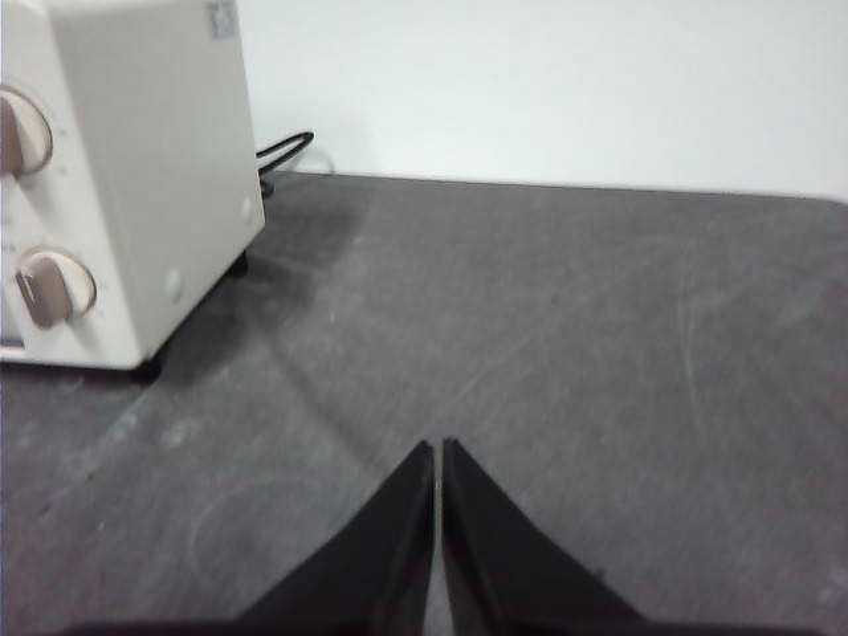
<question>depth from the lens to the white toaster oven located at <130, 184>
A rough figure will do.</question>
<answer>29cm</answer>
